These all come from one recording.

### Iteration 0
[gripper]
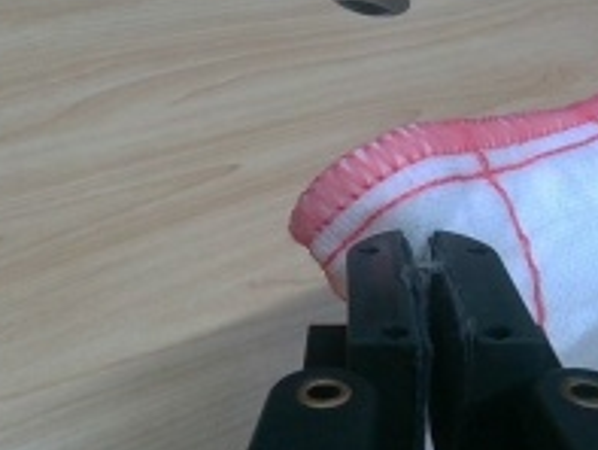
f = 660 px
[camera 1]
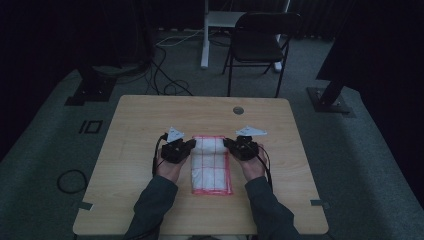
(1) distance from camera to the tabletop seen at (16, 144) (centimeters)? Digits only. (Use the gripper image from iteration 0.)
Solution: 26.8
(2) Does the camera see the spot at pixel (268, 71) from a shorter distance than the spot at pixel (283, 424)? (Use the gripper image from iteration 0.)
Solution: no

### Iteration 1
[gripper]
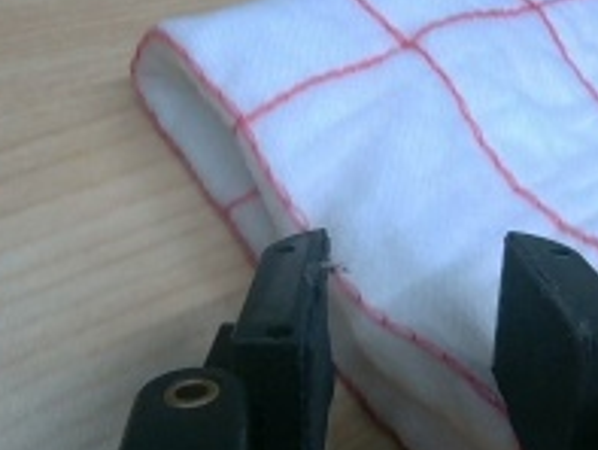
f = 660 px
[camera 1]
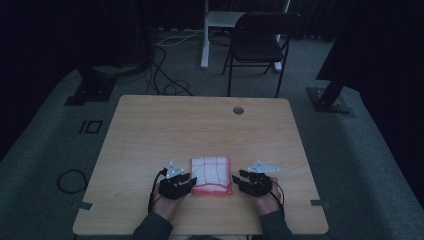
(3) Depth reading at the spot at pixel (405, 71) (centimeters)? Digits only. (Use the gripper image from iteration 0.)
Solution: 34.0
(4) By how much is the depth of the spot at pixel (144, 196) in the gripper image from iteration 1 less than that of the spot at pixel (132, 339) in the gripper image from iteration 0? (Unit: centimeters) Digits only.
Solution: 6.9
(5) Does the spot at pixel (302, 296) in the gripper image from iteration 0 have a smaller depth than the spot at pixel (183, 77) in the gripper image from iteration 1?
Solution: no
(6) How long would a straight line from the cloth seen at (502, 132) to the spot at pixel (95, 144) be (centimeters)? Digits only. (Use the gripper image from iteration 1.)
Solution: 8.8
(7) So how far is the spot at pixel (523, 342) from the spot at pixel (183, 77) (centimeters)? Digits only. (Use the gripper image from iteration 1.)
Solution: 9.3
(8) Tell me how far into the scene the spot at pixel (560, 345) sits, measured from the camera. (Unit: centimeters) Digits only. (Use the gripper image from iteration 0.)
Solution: 11.1
